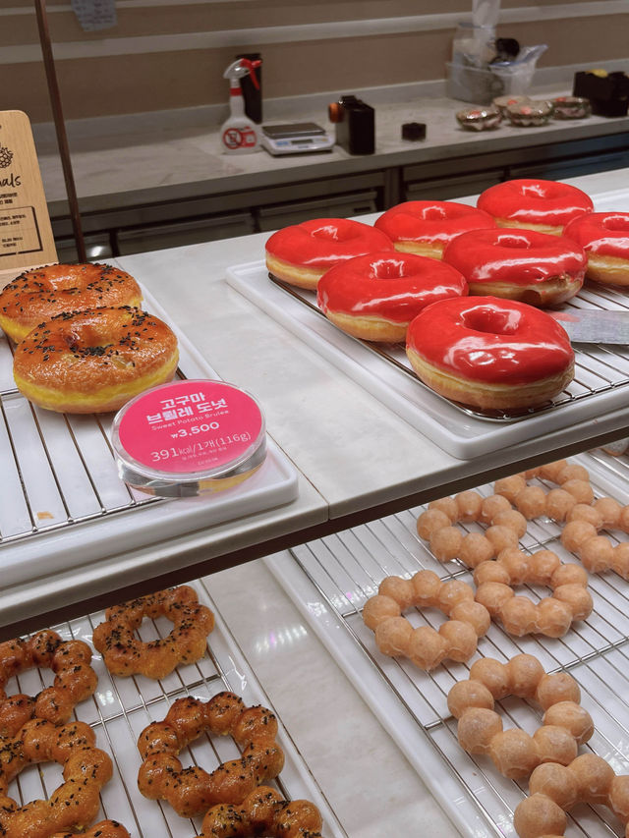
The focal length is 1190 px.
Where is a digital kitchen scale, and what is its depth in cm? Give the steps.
Location: (296, 139)
Edges: (260, 138), (333, 139)
Size in pixels = √((333 − 260)² + (139 − 138)²) = 73 px
Real size ≈ 18.0 cm
Depth = focal length × real size / size in pixels = 1190 × 18.0 / 73 = 293.4 cm
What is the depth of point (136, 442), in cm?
114.8
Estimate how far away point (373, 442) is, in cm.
121.7
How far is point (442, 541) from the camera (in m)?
1.712
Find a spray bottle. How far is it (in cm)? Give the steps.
Location: (238, 119)
Edges: (238, 153), (241, 58)
Size in pixels = √((241 − 238)² + (153 − 58)²) = 95 px
Real size ≈ 24.0 cm
Depth = focal length × real size / size in pixels = 1190 × 24.0 / 95 = 300.6 cm
